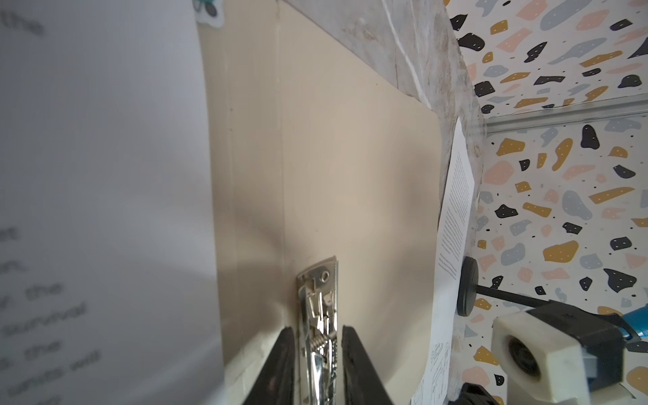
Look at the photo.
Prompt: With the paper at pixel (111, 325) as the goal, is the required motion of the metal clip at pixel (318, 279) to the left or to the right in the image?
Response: left

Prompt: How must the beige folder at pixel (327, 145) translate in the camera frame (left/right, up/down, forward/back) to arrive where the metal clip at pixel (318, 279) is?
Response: left by 0.5 cm / down by 6.5 cm / back by 0.2 cm

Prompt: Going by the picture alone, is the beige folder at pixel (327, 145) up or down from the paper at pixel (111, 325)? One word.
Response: up

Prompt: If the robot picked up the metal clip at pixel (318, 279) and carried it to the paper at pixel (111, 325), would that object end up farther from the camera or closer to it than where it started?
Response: closer

